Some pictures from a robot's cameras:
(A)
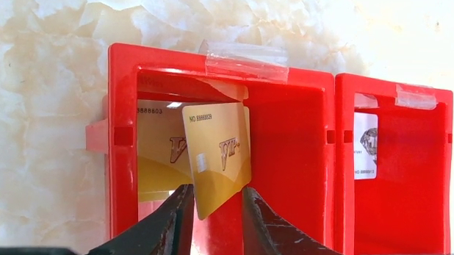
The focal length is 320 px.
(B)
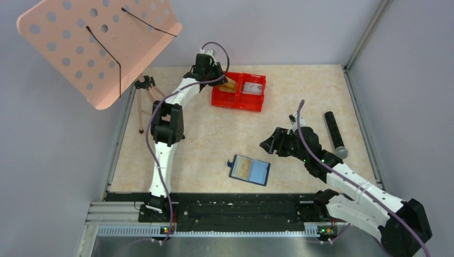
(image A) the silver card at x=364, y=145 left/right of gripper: Right.
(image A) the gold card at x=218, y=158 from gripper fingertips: 3.9 centimetres.
